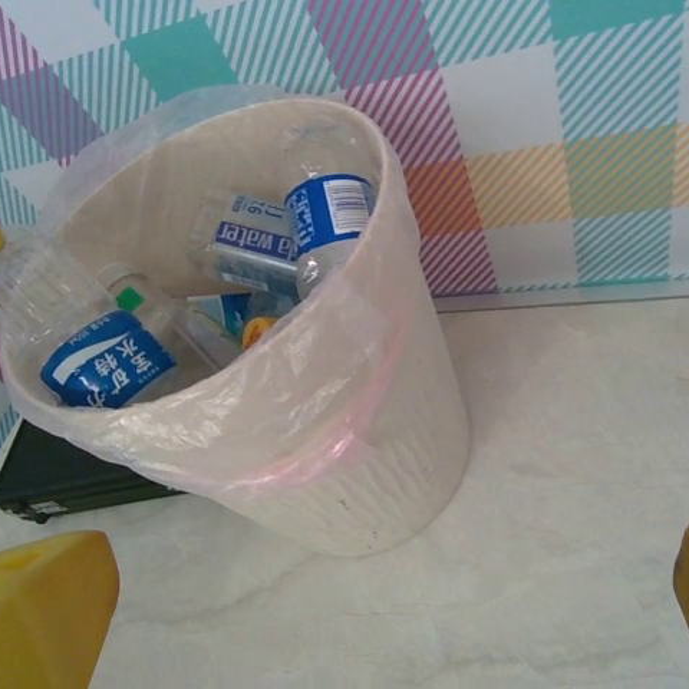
- left/right distance from the fingertips to the bottle at pixel (243,244)
- left: 10.0 cm
- How far forward along the gripper's pointing direction does the bottle at pixel (243,244) sit relative to the gripper's fingertips?
- 30.6 cm
